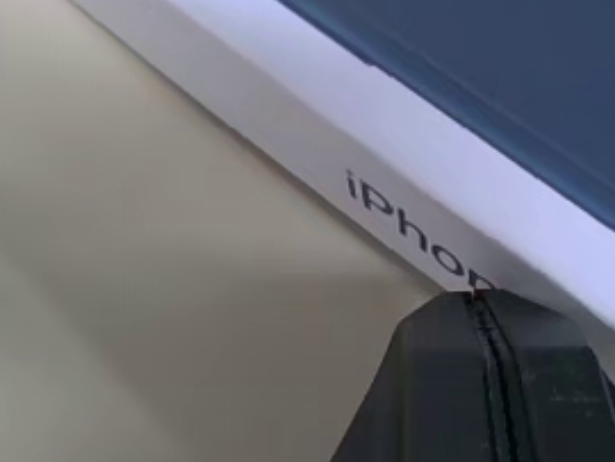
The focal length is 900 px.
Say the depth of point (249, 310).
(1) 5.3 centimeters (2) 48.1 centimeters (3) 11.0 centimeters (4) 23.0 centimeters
3
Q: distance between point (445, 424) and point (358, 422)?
0.9 centimeters.
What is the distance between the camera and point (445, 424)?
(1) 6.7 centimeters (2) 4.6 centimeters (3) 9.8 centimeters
1
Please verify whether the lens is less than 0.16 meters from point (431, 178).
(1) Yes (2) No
1
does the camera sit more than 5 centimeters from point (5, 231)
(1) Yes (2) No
1
